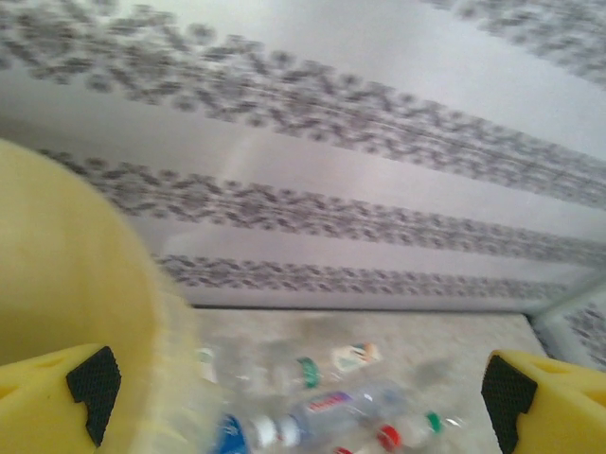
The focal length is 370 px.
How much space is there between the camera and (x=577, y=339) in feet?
2.572

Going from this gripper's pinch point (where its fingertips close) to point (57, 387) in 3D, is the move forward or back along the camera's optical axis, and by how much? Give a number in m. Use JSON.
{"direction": "back", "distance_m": 0.021}

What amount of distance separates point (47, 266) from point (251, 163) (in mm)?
184

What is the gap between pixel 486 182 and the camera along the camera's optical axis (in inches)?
17.39

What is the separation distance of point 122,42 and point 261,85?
0.327 feet

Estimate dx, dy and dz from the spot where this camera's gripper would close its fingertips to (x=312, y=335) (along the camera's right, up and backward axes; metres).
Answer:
(0.024, -0.127, -0.477)

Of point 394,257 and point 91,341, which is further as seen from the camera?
point 394,257

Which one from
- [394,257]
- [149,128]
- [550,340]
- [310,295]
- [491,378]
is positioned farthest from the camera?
[550,340]

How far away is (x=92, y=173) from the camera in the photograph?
1.060 ft

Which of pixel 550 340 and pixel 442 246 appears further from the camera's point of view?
pixel 550 340

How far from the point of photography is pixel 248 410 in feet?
1.413

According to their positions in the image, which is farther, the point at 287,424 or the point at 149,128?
the point at 287,424

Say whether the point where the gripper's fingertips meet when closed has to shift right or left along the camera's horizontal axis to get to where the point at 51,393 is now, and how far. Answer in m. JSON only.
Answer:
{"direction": "left", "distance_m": 0.048}

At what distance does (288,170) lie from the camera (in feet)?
1.202

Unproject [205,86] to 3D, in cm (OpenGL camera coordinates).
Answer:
(-6.9, 10.9, -28.0)

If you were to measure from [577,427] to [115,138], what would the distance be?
0.326m

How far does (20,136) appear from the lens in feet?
0.929

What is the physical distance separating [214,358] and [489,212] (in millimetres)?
400

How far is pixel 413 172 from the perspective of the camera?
0.404 m

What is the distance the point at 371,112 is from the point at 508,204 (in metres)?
0.280

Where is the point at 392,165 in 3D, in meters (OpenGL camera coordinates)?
(0.100, 0.067, -0.390)

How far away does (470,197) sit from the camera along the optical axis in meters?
0.461

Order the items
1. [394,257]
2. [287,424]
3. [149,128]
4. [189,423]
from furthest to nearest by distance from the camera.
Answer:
1. [394,257]
2. [287,424]
3. [149,128]
4. [189,423]

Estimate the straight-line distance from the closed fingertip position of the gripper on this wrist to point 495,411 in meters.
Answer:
0.049

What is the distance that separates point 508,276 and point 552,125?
0.380 m

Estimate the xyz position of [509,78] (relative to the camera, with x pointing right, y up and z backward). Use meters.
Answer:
(0.189, 0.135, -0.328)

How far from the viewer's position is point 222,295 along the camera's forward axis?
1.747ft
